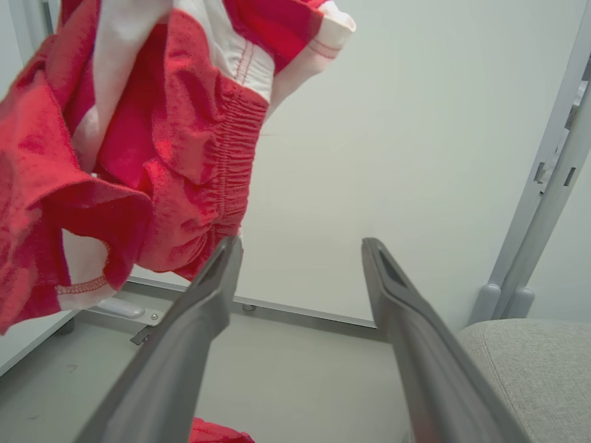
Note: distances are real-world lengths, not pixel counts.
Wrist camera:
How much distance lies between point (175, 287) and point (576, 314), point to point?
96.6 centimetres
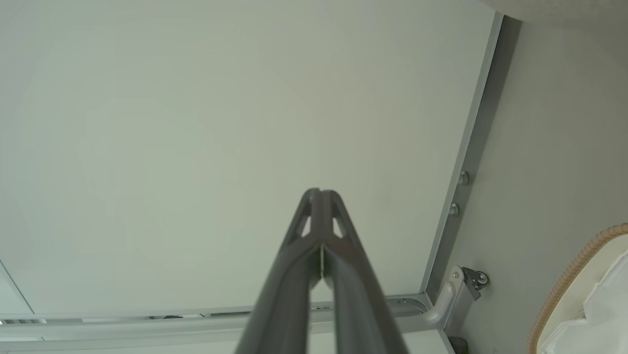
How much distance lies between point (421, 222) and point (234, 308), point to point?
61.0 centimetres
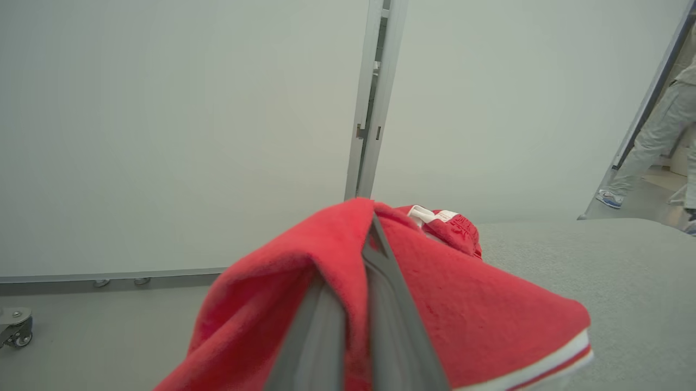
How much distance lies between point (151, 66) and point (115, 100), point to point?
10.5 centimetres
